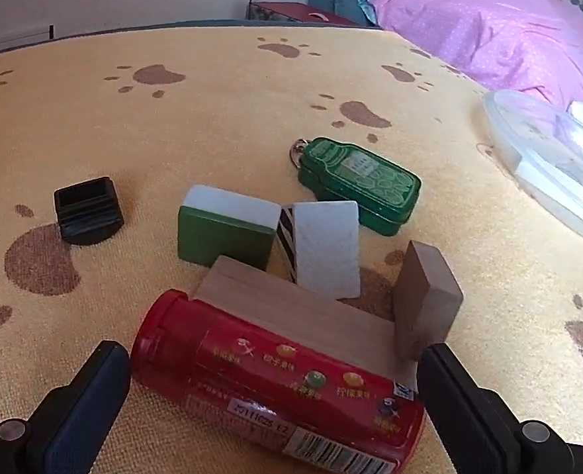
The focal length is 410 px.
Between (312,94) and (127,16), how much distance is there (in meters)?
1.33

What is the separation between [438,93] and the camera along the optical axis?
0.39 m

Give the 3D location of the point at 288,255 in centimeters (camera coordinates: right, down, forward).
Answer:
(-0.1, 0.8, 17.6)

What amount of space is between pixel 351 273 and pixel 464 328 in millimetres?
62

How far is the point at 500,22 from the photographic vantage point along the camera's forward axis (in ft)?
3.46

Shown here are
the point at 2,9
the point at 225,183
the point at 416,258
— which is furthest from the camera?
the point at 2,9

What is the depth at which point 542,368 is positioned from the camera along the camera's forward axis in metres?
0.17

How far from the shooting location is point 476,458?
74 millimetres

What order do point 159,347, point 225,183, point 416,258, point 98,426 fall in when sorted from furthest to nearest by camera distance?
point 225,183
point 416,258
point 159,347
point 98,426

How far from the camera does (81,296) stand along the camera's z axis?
0.486 feet

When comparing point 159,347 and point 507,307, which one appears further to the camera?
point 507,307

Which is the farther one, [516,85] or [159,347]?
[516,85]

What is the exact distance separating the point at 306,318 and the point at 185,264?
0.06 meters

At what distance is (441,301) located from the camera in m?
0.13

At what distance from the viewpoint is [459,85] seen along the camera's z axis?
17.38 inches

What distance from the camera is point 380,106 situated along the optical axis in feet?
1.07

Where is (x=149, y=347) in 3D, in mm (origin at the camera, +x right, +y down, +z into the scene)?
(-42, 33, 113)

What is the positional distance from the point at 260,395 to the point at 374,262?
0.341ft

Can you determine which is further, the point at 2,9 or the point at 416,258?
the point at 2,9

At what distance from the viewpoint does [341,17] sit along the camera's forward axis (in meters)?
1.49

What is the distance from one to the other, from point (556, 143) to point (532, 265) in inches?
10.50

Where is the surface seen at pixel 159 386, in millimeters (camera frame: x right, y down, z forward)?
(-40, 46, 115)

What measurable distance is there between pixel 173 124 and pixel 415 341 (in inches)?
7.74
